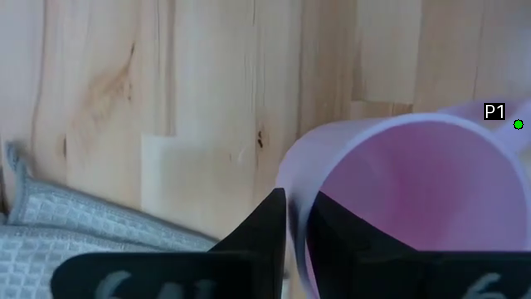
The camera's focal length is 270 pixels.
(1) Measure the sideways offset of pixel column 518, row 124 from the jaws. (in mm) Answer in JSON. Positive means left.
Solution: {"left_mm": -164}
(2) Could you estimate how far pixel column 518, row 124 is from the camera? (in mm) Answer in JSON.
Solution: {"result_mm": 186}
